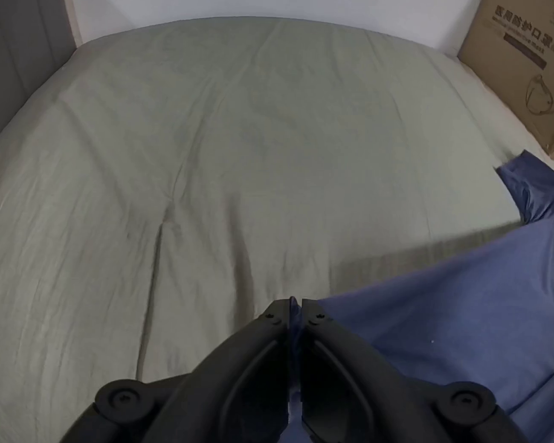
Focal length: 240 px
direct distance point (118, 192)–point (322, 44) (centimetres): 53
depth excess of point (144, 15) over point (317, 339) (centimetres): 45
point (317, 339) to point (362, 48) dist (centimetres): 66
point (118, 192) depth value (centimetres): 22
point (144, 15) ↔ point (377, 360) distance (centimetres): 97
